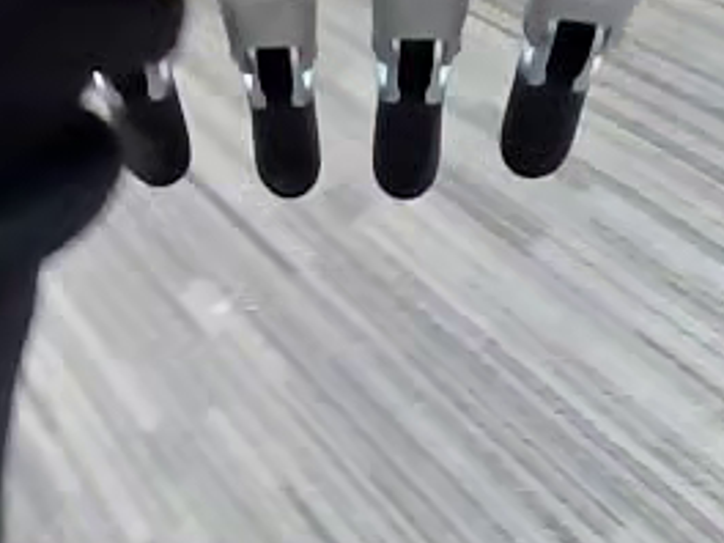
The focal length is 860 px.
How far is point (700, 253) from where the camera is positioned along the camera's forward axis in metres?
0.60

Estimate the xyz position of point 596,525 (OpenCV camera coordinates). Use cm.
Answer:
(14.9, 16.1, 52.4)

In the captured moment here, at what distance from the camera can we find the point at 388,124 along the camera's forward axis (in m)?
0.18

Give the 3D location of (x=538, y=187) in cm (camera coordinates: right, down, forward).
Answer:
(14.2, -6.6, 69.0)

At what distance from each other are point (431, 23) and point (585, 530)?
44.2cm

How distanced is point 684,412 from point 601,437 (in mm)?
54

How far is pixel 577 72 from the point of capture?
155 millimetres

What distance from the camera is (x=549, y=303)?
24.69 inches

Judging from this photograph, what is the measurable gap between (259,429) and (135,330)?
0.17 m

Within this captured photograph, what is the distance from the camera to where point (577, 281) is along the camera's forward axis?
0.63 m

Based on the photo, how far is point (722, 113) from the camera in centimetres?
66.4

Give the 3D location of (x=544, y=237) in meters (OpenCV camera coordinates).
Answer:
(0.141, -0.026, 0.662)

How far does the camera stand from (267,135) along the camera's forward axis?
193mm

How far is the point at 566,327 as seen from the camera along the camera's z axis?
0.61 meters

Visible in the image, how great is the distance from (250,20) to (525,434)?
46.4cm

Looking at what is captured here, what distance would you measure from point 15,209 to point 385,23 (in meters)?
0.10

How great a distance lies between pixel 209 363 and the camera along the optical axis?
724 millimetres

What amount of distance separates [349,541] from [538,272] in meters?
0.24
